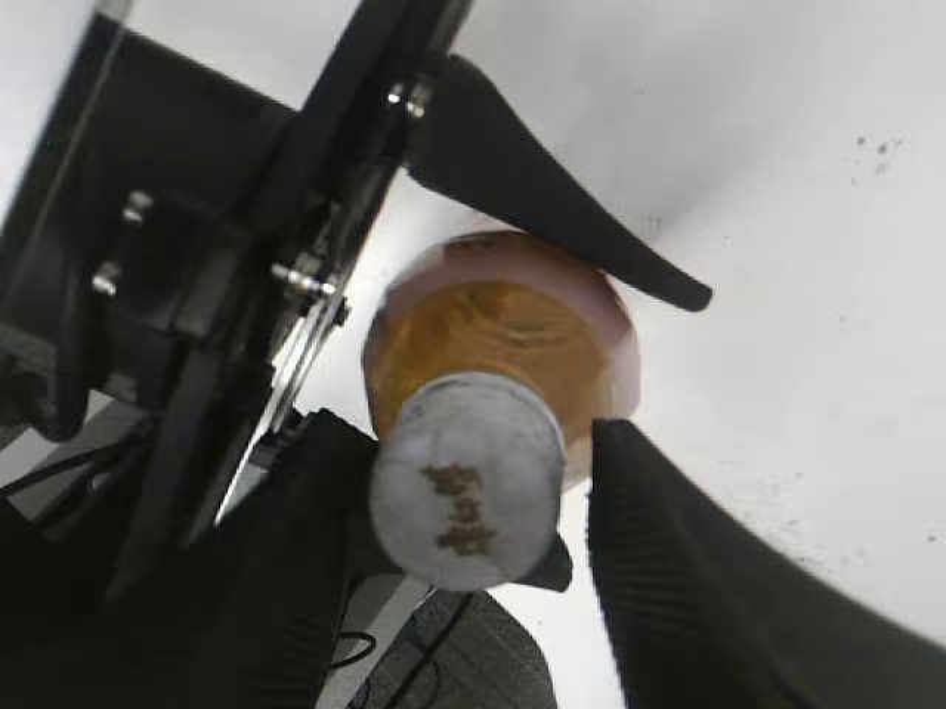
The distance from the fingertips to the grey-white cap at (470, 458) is 16 mm.
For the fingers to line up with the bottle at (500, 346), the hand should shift 7 mm right.
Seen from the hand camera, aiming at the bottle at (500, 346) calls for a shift up.
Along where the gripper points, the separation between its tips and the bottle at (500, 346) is 27 mm.
